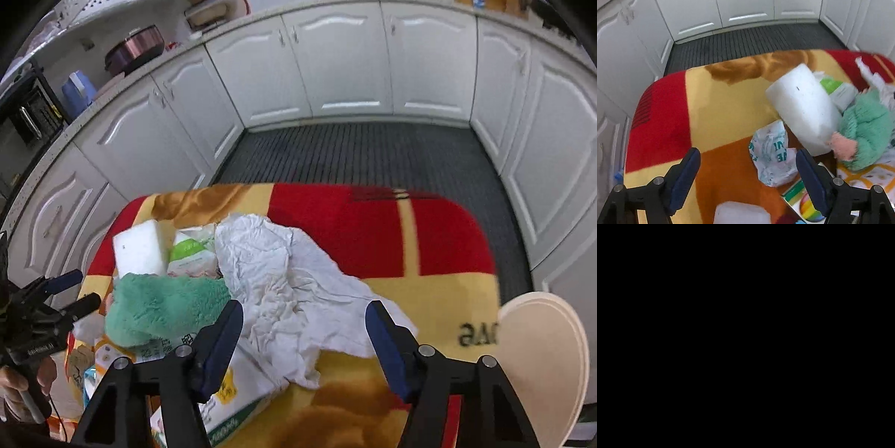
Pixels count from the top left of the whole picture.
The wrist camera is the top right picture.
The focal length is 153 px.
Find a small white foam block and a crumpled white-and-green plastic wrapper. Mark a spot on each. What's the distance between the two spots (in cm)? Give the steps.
Small white foam block: at (741, 223), depth ≈ 8.5 cm
Crumpled white-and-green plastic wrapper: at (772, 159), depth ≈ 13.6 cm
Gap across the image ≈ 4.3 cm
Depth gap = 13.6 - 8.5 = 5.1 cm
Total distance = sqrt(gap across the image^2 + depth gap^2) = sqrt(4.3^2 + 5.1^2) = 6.7 cm
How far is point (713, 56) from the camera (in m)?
1.031
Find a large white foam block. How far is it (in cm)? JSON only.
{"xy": [802, 112], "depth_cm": 13.1}
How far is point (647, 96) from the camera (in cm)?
22.9
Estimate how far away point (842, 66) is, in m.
0.219
